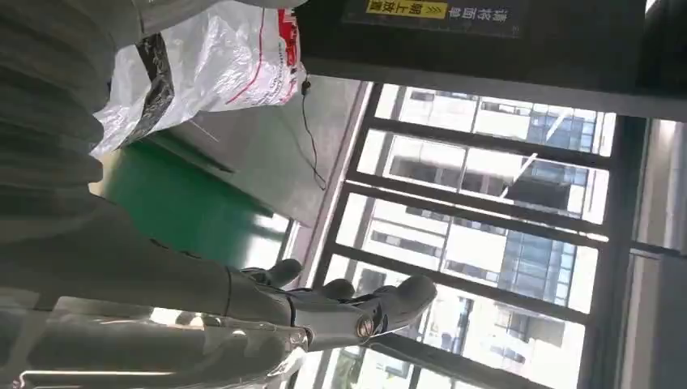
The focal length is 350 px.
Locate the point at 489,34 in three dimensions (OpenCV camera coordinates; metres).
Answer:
(0.151, -0.169, 0.361)

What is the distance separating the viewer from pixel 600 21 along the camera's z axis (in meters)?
0.329

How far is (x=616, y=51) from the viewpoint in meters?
0.320

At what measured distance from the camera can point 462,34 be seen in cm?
36.9

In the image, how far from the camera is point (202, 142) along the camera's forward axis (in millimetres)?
359

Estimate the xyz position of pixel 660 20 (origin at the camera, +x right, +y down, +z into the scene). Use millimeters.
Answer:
(284, -158, 312)

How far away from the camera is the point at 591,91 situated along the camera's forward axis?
324mm

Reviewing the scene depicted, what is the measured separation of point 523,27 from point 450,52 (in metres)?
0.073

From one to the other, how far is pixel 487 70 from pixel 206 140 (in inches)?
11.69

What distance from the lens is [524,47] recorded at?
0.347m

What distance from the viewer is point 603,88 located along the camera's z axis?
1.046 ft

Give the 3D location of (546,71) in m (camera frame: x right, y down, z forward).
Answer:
(0.196, -0.122, 0.337)

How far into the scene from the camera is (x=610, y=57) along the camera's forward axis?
321 millimetres

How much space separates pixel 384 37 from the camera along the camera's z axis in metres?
0.398

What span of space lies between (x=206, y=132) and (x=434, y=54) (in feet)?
0.835
